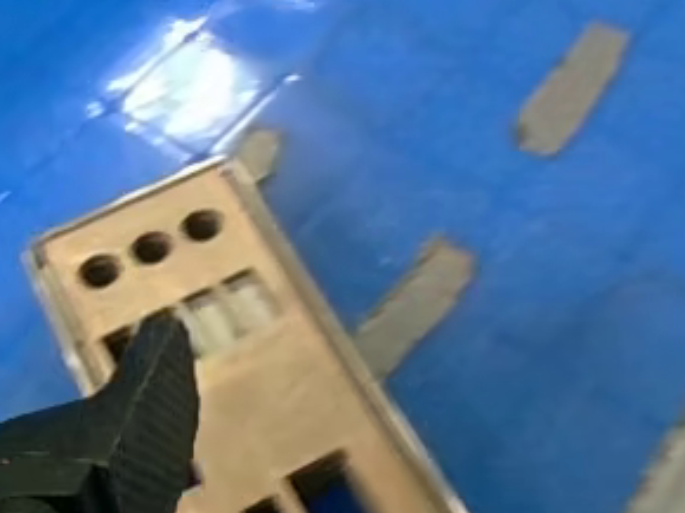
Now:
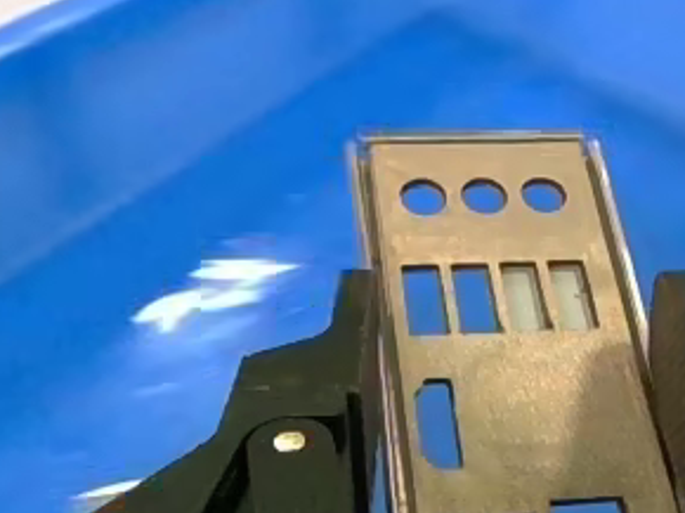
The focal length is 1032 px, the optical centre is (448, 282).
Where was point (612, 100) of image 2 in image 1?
out of view
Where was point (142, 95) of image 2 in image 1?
out of view
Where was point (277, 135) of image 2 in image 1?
out of view
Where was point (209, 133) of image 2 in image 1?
out of view
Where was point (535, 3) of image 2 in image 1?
out of view
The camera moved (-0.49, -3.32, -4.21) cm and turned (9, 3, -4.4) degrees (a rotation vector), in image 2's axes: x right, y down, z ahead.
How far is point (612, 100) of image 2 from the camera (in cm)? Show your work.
Same point in image 1: out of view, so can't triangulate
Estimated depth ≈ 36.2 cm
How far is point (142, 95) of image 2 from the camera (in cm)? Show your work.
Same point in image 1: out of view, so can't triangulate
Estimated depth ≈ 29.5 cm
